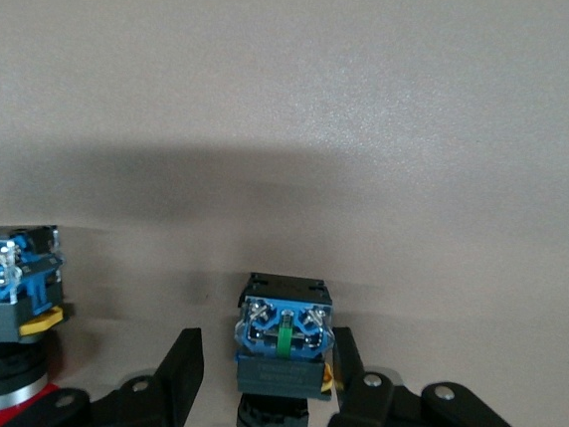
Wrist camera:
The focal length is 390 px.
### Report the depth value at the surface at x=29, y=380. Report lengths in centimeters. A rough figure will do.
16 cm

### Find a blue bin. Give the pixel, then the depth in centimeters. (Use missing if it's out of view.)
missing

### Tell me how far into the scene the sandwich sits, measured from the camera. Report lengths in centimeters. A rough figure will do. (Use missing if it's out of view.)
missing

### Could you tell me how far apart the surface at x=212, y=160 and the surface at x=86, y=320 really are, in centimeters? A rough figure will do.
9 cm

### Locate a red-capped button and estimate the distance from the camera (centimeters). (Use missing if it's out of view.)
x=11, y=295, 14 cm

